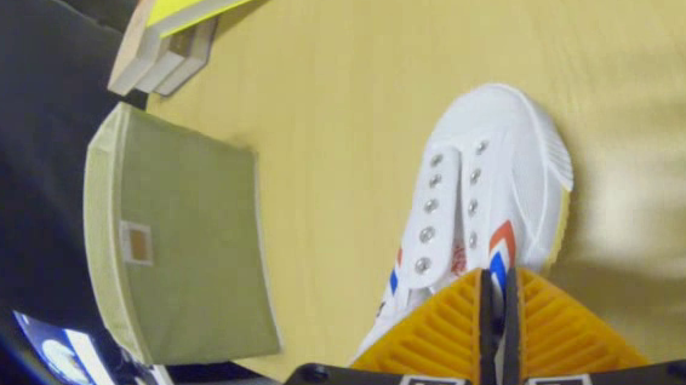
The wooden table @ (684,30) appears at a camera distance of 14.9 centimeters.
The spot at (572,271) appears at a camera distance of 19.9 centimeters.
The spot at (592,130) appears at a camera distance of 19.6 centimeters.
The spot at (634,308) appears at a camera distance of 17.0 centimeters.
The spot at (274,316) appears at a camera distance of 41.0 centimeters.
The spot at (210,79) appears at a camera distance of 57.0 centimeters.
